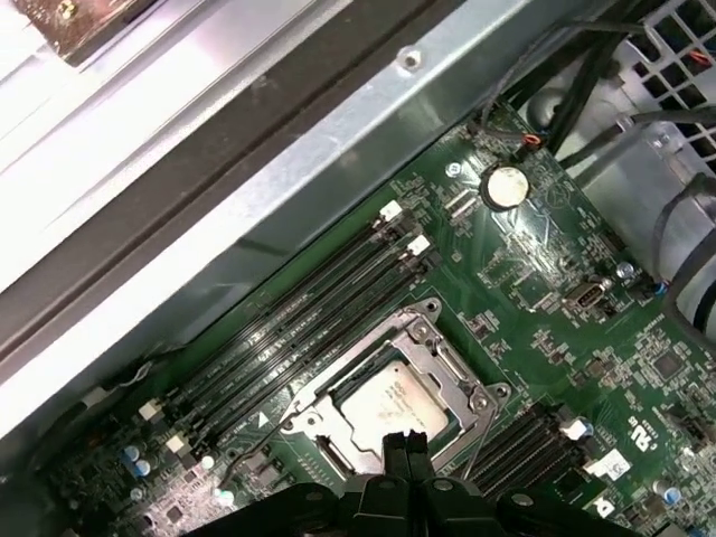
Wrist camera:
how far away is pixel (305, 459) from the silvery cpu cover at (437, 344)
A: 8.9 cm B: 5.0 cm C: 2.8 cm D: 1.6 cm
A
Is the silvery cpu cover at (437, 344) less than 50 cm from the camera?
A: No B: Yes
B
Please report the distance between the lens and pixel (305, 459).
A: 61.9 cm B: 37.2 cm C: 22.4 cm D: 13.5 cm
C
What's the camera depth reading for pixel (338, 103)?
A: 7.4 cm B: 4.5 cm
A
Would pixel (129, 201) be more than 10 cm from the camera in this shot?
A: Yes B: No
B
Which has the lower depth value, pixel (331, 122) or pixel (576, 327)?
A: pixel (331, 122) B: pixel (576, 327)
A
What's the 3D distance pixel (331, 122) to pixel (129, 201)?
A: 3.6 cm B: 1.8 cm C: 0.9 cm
A
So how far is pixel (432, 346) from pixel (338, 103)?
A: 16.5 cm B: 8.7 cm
A
